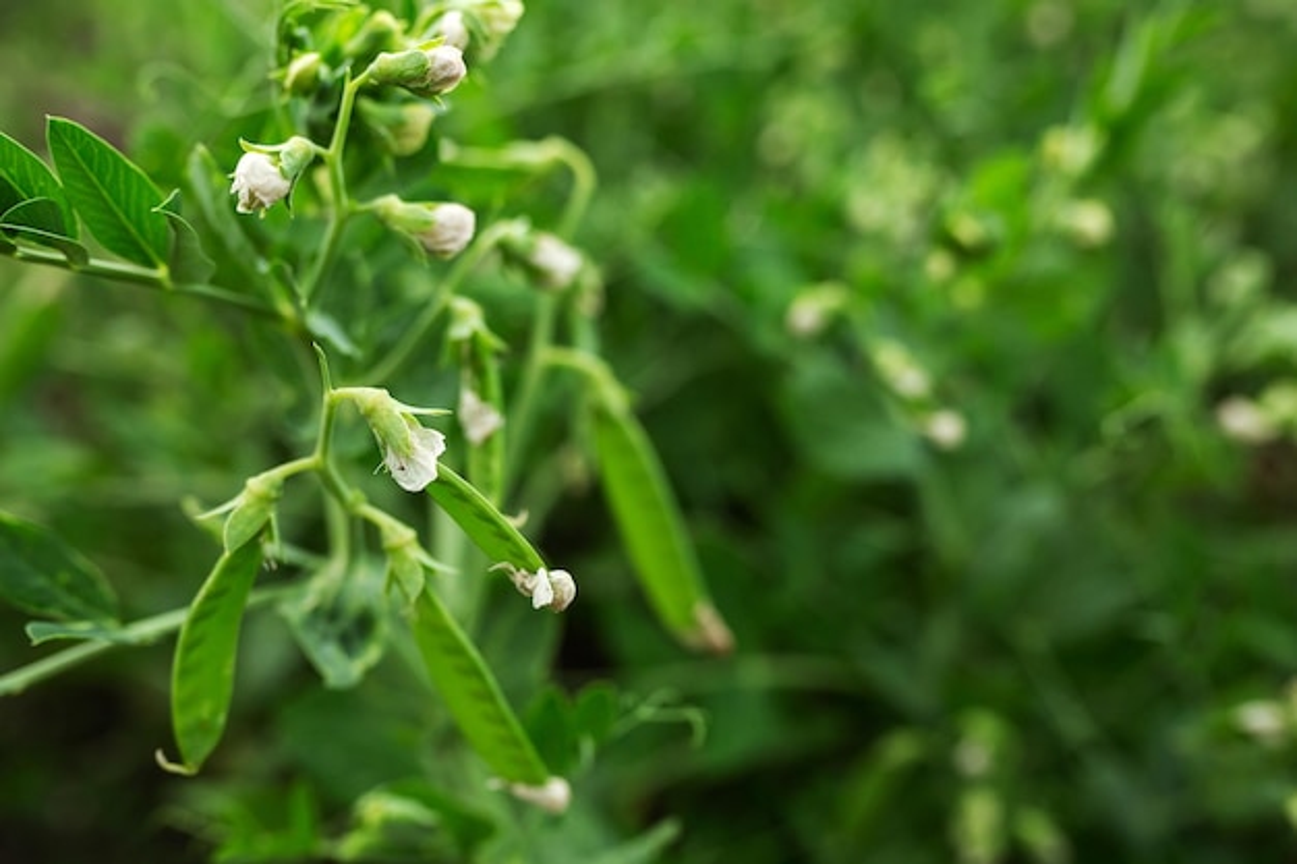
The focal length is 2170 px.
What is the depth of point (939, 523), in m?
0.575
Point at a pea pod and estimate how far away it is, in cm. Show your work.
Position in the image: (653, 525)
Edges: (595, 386), (707, 649)
Size in pixels = sqrt((707 - 595)^2 + (649 - 386)^2) = 286 px
True size ≈ 6.0 cm
Depth = focal length * true size / size in pixels = 2170 * 6.0 / 286 = 45.5 cm
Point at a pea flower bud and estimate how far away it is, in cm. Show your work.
Position in the image: (398, 436)
Edges: (361, 388), (434, 479)
Size in pixels = sqrt((434 - 361)^2 + (479 - 388)^2) = 117 px
True size ≈ 1.7 cm
Depth = focal length * true size / size in pixels = 2170 * 1.7 / 117 = 31.5 cm
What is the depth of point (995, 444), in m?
0.586
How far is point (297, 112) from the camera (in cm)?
36.9
